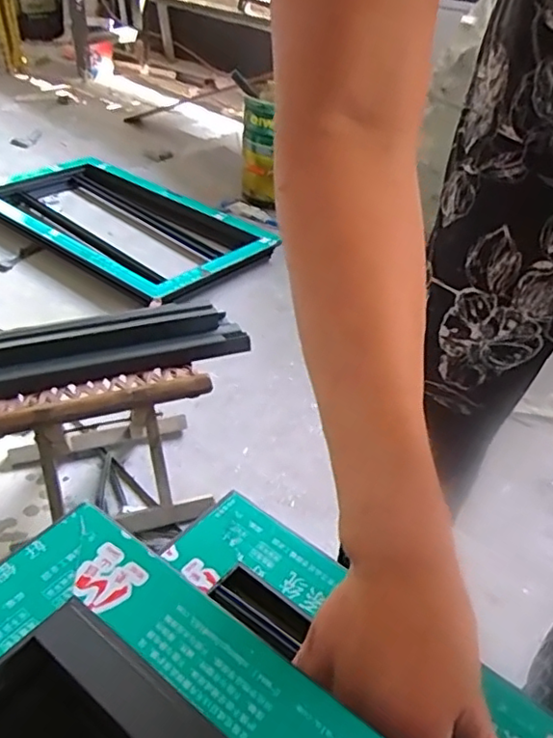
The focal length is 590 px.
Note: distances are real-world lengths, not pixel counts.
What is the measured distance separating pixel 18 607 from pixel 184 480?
2.511 ft

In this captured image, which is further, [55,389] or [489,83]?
[55,389]

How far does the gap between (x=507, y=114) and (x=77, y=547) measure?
413mm

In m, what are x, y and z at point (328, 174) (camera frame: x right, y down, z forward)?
(0.025, -0.093, 0.291)

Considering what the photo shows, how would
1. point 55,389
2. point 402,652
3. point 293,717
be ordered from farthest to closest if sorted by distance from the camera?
1. point 55,389
2. point 402,652
3. point 293,717

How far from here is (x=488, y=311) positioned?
504 mm

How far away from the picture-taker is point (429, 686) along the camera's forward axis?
265 millimetres

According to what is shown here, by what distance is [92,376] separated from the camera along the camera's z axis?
839 mm

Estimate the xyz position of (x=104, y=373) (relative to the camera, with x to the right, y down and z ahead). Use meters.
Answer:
(-0.248, 0.007, 0.844)

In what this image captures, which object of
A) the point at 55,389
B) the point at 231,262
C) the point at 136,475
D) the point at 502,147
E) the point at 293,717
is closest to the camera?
the point at 293,717

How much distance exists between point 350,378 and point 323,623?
131 millimetres

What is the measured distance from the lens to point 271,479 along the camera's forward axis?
1050 millimetres

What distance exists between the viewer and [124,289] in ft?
5.046

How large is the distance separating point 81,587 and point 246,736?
104 mm

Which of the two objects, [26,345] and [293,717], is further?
[26,345]

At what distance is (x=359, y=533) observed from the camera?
29.7 cm

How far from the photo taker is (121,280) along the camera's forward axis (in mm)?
1501

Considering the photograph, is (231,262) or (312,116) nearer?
(312,116)

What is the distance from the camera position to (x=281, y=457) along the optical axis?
109.4cm

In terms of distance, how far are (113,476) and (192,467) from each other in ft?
0.463

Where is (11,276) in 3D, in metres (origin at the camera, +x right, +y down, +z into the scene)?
(-0.708, -0.246, 1.562)

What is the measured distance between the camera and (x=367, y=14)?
9.90 inches

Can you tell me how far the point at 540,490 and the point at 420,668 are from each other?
0.988 metres
